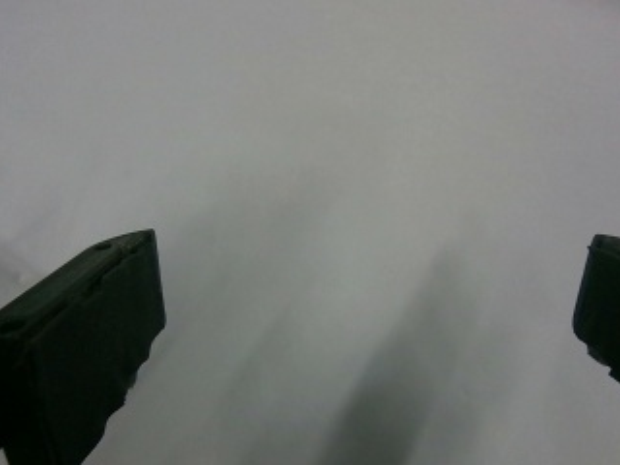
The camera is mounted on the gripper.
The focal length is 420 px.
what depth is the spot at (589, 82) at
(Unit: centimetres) Approximately 20.6 cm
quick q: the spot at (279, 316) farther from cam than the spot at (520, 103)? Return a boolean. False
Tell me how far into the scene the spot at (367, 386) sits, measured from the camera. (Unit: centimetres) Approximately 13.0 cm
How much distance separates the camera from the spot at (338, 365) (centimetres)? Approximately 13.2 cm
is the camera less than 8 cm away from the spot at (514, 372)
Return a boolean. False
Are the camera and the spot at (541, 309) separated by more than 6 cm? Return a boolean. True
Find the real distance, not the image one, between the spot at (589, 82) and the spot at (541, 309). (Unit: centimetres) Approximately 13.4 cm
